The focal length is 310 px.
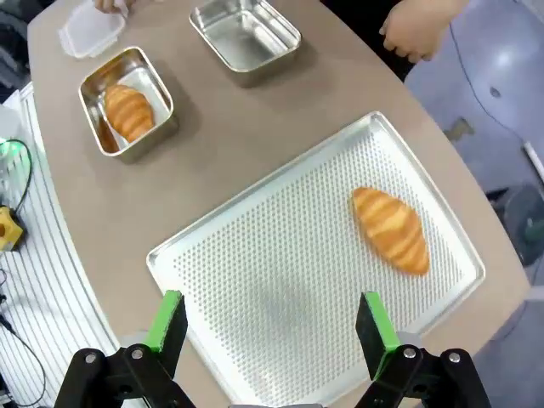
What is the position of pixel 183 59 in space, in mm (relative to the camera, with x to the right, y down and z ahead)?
(-157, -265, 477)

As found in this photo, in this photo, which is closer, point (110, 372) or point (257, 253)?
point (110, 372)

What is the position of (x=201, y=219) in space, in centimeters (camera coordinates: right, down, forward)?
(-9.6, 1.2, 40.8)

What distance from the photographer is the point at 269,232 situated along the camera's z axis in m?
0.414

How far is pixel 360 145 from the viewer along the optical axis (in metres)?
0.435

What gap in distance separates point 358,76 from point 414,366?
1.564 feet

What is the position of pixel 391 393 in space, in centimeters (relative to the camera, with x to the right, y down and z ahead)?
(3.4, 5.2, 7.2)

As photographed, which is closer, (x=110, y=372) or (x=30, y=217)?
(x=110, y=372)

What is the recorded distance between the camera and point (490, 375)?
3.662 feet

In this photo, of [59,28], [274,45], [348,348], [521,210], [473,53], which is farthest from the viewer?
[473,53]

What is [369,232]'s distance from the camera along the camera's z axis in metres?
0.382

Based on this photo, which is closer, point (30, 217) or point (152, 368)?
point (152, 368)

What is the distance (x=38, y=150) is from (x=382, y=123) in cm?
78.2

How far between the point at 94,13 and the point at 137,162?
1.464 feet

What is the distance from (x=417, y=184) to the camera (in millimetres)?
422

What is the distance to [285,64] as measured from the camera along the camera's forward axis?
1.461ft

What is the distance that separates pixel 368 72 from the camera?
1.521 feet

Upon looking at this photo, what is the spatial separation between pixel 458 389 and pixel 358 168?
1.258ft

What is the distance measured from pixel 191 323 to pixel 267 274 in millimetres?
125

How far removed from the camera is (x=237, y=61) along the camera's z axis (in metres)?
0.471

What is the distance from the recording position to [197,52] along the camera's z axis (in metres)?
0.479

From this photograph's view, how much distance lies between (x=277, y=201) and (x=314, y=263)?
98 millimetres

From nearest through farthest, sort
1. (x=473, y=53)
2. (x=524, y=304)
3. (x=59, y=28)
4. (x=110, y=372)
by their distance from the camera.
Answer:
(x=110, y=372) < (x=59, y=28) < (x=524, y=304) < (x=473, y=53)
